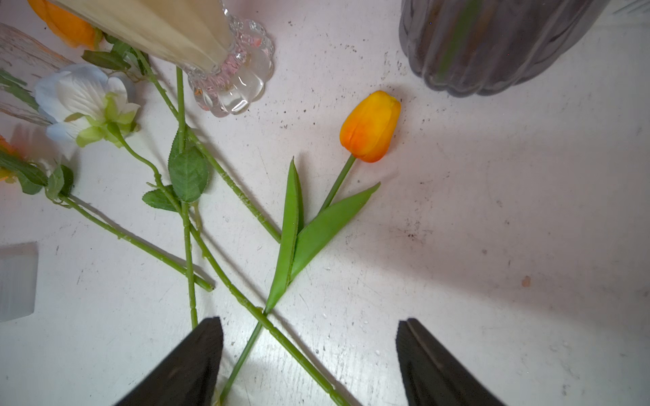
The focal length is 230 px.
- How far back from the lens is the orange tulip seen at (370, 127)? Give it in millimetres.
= 151
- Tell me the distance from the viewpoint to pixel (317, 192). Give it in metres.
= 0.190
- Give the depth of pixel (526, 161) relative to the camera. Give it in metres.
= 0.148
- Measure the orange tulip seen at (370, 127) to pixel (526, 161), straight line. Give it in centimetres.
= 10.3
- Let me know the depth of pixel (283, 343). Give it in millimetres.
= 175
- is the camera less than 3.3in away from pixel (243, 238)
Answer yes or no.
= no
